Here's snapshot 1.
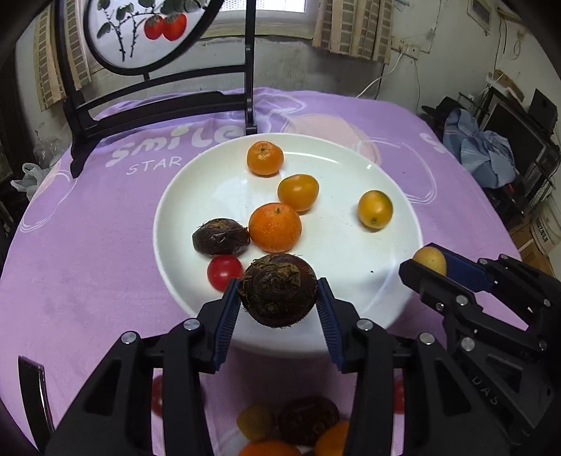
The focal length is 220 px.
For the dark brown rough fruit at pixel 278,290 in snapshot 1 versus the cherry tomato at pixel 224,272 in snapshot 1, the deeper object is the cherry tomato.
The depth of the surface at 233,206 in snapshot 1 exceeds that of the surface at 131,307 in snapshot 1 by 69 mm.
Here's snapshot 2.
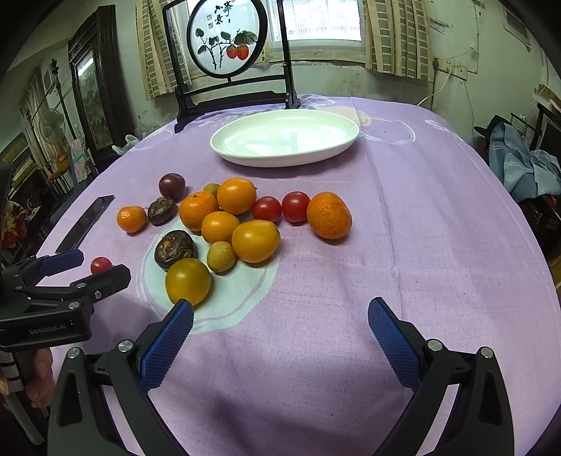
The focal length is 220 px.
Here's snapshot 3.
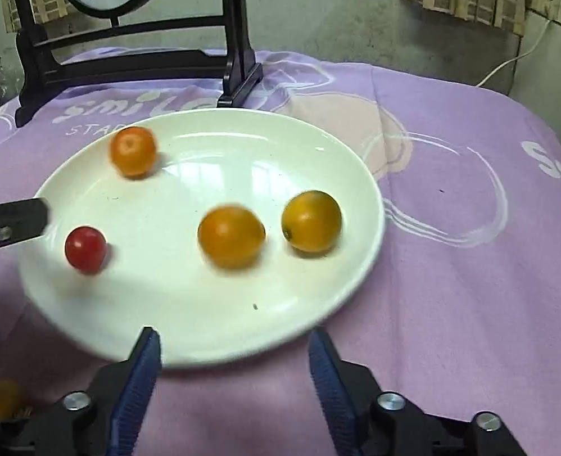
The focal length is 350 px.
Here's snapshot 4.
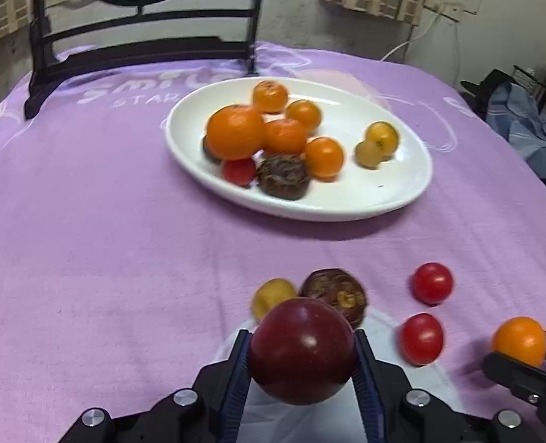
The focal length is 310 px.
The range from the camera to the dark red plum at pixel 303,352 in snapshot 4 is 89 mm.
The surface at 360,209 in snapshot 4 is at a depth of 202 mm.
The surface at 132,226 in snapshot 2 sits 227 mm from the camera.
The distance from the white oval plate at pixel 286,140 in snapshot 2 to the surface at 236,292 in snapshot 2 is 290 mm.
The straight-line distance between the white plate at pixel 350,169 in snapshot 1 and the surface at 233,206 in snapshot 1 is 150 mm.
